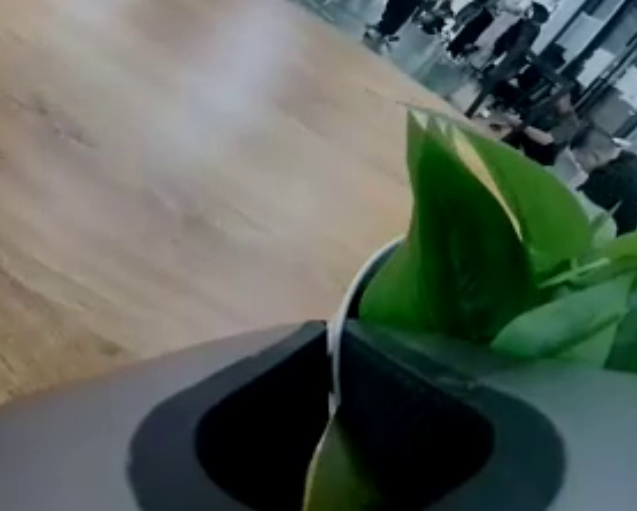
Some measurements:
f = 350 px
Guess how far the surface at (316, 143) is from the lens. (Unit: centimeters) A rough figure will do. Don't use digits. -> Thirty-four centimetres
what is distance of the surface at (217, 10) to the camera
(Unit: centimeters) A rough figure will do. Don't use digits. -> Forty-one centimetres
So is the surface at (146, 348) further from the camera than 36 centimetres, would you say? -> No
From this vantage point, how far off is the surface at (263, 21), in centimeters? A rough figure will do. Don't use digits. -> Forty-six centimetres
